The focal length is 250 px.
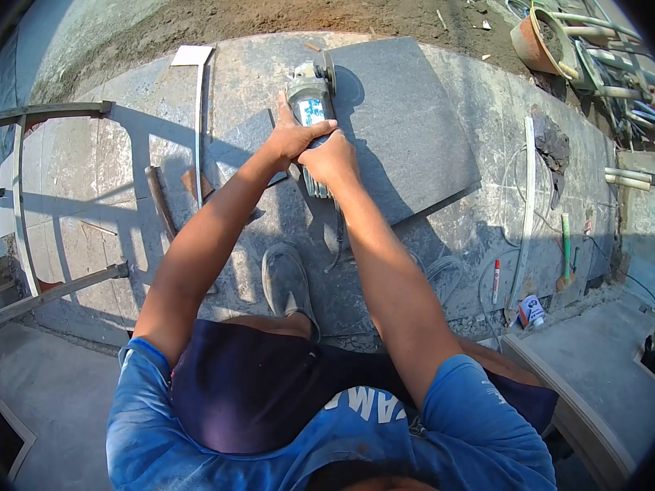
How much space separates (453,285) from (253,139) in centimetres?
60.1

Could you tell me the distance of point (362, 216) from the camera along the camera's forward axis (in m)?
0.32

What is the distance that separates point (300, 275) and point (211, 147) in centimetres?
36.1

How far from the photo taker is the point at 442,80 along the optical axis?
0.52m

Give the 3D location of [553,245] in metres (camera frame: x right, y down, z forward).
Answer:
(0.870, -0.008, 0.672)

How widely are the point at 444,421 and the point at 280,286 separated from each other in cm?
43.2

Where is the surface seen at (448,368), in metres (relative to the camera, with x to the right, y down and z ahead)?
(0.128, 0.128, 0.220)

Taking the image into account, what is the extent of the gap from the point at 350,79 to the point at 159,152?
481 millimetres

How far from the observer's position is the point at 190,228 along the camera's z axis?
0.29 metres

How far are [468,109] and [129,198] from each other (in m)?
0.95

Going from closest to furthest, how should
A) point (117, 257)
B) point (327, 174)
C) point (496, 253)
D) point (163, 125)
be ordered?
point (327, 174), point (163, 125), point (117, 257), point (496, 253)

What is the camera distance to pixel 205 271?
0.29 m

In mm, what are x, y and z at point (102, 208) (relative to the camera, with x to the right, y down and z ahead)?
(-646, -111, 501)

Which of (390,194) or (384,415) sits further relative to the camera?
(390,194)

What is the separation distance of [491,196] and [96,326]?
1364mm

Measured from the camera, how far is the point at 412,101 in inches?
17.77

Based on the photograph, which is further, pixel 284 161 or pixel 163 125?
pixel 163 125

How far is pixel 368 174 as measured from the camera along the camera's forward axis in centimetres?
47.5

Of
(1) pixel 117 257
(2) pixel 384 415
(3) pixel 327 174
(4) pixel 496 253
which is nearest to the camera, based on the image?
(2) pixel 384 415

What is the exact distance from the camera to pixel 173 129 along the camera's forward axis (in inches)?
18.93

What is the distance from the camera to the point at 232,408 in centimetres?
14.8

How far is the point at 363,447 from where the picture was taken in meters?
0.17

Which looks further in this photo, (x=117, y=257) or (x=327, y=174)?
(x=117, y=257)
